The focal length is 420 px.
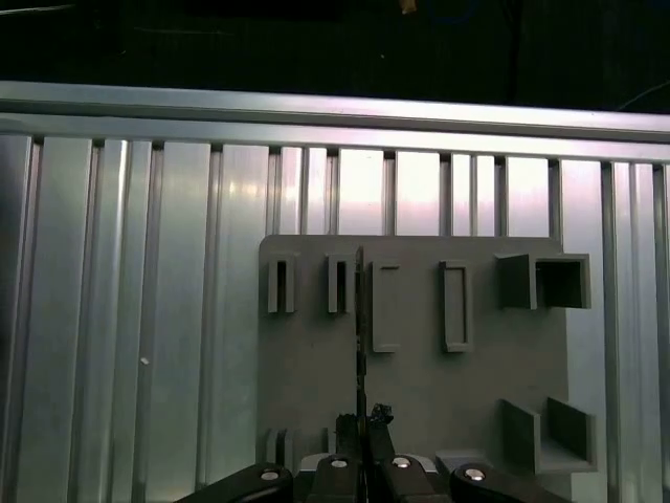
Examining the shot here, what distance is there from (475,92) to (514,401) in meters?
1.041

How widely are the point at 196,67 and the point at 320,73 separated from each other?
32.7 centimetres

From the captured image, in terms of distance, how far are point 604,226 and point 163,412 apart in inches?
13.00

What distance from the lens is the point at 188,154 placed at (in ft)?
0.914

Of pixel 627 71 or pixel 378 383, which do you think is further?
pixel 627 71

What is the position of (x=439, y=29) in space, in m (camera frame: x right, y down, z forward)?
(0.291, -0.626, 1.133)

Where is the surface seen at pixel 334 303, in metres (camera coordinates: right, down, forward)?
(0.001, 0.028, 0.249)

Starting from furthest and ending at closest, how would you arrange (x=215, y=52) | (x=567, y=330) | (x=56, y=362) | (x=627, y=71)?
(x=627, y=71), (x=215, y=52), (x=567, y=330), (x=56, y=362)

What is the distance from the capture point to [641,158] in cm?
29.9

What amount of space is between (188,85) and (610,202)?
41.47 inches

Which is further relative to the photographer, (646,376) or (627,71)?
(627,71)

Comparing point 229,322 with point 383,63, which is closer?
point 229,322

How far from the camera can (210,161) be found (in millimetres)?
283

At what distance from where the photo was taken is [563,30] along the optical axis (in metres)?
1.157

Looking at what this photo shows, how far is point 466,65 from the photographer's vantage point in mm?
1126

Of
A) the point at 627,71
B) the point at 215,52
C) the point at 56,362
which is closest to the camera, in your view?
the point at 56,362

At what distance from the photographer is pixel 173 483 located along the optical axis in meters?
0.265

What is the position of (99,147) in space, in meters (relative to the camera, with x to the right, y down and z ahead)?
(-0.159, -0.075, 0.280)

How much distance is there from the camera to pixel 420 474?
102mm

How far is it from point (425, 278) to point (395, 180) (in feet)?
0.232

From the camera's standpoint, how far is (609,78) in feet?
3.801

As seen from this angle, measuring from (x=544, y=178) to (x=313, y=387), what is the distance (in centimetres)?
21.6

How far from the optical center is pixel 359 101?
11.31 inches
